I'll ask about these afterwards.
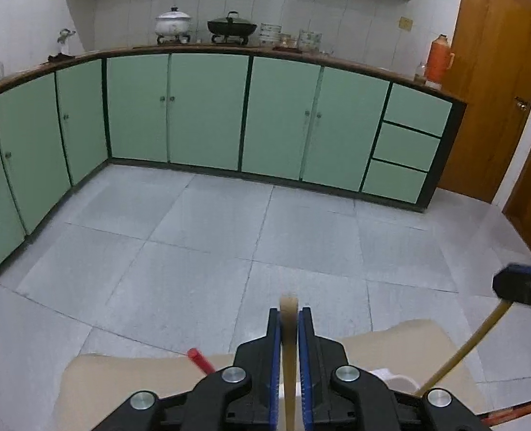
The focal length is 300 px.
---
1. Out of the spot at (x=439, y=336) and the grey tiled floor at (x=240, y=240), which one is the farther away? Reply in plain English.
That would be the grey tiled floor at (x=240, y=240).
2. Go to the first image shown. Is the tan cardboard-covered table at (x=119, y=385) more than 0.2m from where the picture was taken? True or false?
True
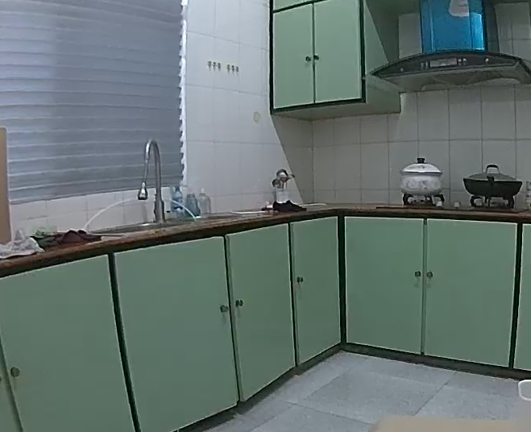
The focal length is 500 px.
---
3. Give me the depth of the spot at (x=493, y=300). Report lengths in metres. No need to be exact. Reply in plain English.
I'd estimate 2.1m.
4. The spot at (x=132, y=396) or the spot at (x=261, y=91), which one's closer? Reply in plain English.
That would be the spot at (x=132, y=396).
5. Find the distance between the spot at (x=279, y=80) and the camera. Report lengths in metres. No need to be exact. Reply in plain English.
It's roughly 2.9m from the lens.
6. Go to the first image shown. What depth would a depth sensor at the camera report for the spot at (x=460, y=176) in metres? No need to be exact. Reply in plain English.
2.1m from the camera.
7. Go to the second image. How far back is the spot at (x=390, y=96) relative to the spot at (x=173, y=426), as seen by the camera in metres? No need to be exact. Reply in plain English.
Around 1.1m, I think.
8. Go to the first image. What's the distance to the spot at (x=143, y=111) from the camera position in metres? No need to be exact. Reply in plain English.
About 1.6m.
